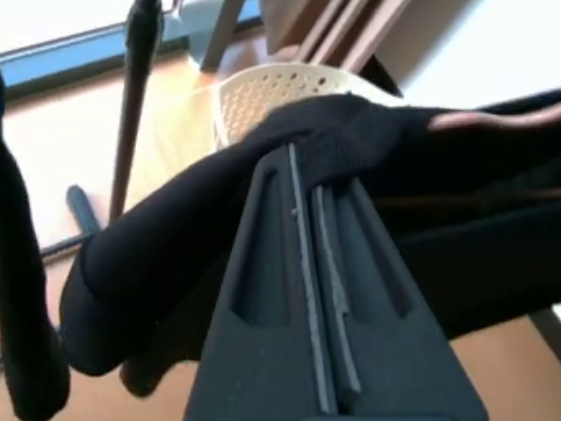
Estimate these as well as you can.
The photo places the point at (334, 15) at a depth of 4.3 feet.
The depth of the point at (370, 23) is 4.2 feet.
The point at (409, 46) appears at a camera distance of 4.9 feet.
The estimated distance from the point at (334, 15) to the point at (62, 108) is 2.4 feet.
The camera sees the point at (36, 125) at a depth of 4.1 feet.
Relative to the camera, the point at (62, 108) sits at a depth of 4.3 feet.
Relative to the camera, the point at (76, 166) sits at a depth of 4.1 feet.
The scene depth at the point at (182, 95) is 4.7 feet.
